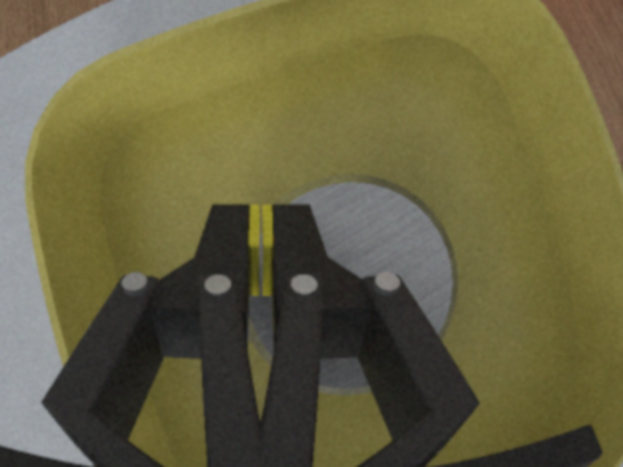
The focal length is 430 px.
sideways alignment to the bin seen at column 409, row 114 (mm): right: 71
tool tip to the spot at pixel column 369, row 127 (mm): 110
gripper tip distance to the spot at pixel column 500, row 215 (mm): 137
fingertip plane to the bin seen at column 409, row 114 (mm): 99
